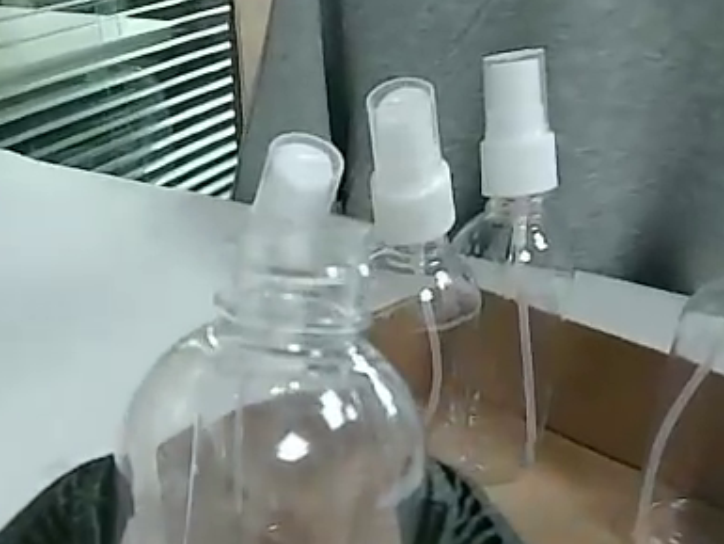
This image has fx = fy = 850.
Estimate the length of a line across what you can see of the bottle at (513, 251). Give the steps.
True span: about 15.2 cm
Edge pixels: (512, 53), (516, 475)
Apparent span = sqrt((516 - 512)^2 + (475 - 53)^2) = 422 px
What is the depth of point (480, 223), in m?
0.273
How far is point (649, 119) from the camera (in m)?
0.384
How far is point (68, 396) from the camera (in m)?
0.387
